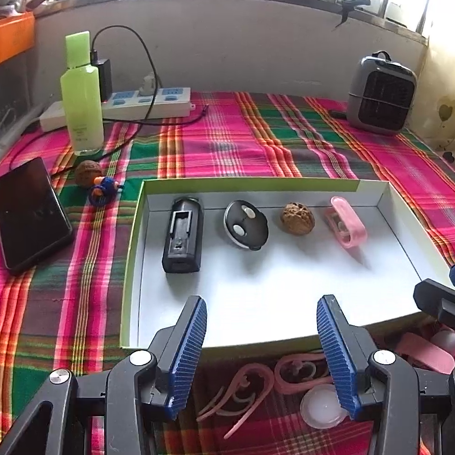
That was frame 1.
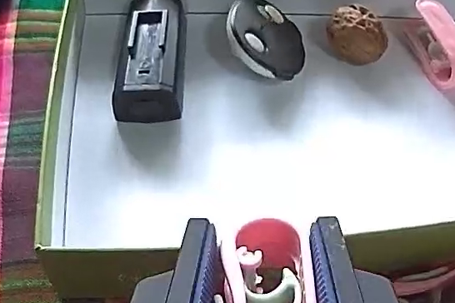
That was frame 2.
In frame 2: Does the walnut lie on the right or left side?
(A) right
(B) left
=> (A)
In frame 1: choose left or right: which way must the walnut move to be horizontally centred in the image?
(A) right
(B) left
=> (B)
